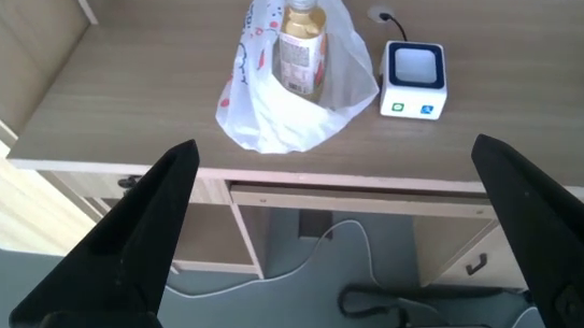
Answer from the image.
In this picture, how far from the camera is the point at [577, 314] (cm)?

About 7.8 cm from the camera.

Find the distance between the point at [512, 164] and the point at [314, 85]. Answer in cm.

About 49.4 cm, straight-line.

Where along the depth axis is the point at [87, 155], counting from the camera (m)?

It's 0.542 m away.

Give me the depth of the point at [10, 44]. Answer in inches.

About 22.3 in from the camera.

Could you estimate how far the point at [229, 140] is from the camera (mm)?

Its depth is about 554 mm.

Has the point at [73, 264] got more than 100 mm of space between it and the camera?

no

